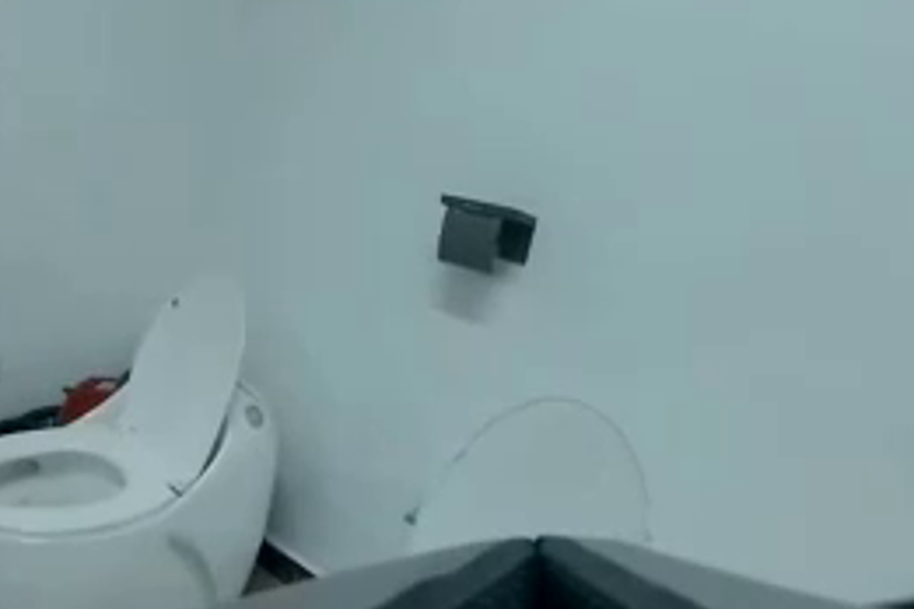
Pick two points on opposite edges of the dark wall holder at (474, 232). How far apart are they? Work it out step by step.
True size ≈ 17.5 cm
Opposite edges: (443, 229), (529, 246)
Size in pixels = √((529 - 443)² + (246 - 229)²) = 88 px
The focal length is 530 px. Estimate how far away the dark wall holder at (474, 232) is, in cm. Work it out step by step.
Distance from the camera = focal length × true size / size in pixels = 530 × 17.5 / 88 = 105.4 cm
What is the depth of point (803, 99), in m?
0.853
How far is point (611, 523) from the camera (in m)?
0.657
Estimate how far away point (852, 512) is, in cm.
77.4
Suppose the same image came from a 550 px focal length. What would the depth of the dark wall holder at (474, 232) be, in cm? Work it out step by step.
Distance from the camera = focal length × true size / size in pixels = 550 × 17.5 / 88 = 109.4 cm
